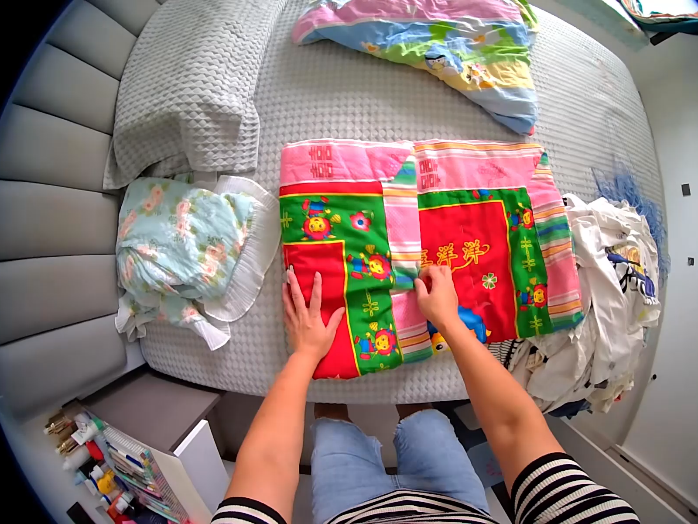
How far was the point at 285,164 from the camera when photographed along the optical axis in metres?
0.498

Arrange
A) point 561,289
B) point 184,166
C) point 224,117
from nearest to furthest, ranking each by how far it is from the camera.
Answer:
point 561,289, point 224,117, point 184,166

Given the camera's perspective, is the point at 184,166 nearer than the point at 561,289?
No

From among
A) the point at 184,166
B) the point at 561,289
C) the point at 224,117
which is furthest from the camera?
the point at 184,166

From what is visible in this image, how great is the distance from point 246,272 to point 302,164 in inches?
10.78

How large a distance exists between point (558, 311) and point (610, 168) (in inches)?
23.56

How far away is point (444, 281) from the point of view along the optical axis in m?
0.496

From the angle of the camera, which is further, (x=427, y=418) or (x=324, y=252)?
(x=427, y=418)

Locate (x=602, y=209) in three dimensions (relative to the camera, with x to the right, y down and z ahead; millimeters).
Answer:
(634, -146, 442)

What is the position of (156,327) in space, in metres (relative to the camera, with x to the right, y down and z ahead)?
(-0.575, 0.180, 0.627)

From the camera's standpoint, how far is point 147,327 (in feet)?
2.056

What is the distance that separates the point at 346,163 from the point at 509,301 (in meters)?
0.460

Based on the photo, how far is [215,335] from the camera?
55.8 centimetres

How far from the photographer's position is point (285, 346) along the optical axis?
60.9 centimetres

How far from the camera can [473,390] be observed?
33.6 centimetres

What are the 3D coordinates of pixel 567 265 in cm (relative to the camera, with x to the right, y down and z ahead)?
(43.5, 0.2, 41.0)

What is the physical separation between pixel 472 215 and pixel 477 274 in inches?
5.16

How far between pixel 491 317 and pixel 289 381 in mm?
448

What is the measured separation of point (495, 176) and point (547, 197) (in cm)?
14.5

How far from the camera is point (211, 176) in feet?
1.930

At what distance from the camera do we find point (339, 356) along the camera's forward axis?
0.504m

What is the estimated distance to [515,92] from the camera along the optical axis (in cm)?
47.0

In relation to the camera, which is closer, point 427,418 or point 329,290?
point 329,290
